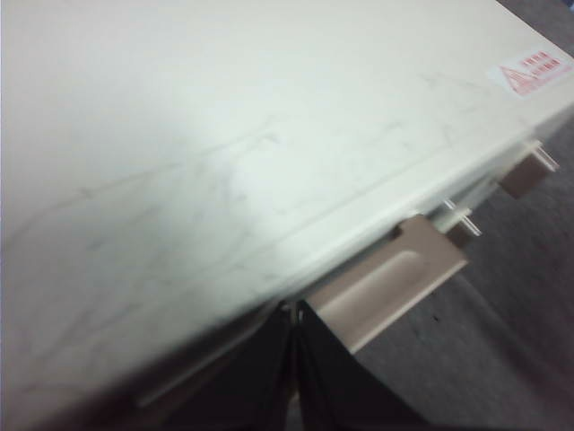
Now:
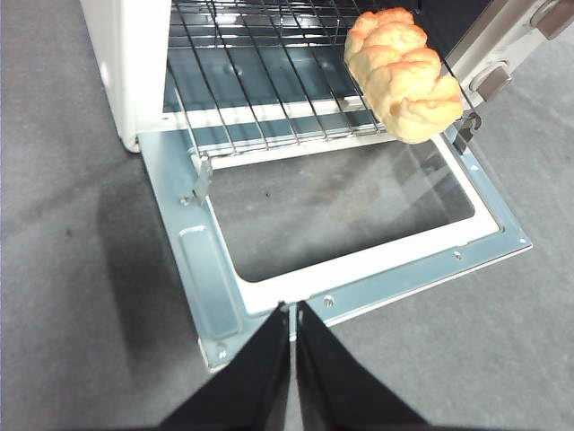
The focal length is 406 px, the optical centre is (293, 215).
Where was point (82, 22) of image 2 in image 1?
out of view
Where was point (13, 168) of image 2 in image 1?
out of view
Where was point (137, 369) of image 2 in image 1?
out of view
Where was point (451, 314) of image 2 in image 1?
out of view
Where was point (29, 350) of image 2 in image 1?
out of view
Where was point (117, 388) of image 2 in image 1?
out of view
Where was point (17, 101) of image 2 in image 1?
out of view
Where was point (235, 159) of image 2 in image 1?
out of view
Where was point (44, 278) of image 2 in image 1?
out of view
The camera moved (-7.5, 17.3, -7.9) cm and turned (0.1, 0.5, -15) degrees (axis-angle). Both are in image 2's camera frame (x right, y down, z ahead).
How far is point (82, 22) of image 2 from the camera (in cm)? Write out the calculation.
Same point in image 1: out of view, so can't triangulate
Depth ≈ 36.8 cm
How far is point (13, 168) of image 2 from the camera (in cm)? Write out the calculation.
Same point in image 1: out of view, so can't triangulate
Depth ≈ 28.5 cm
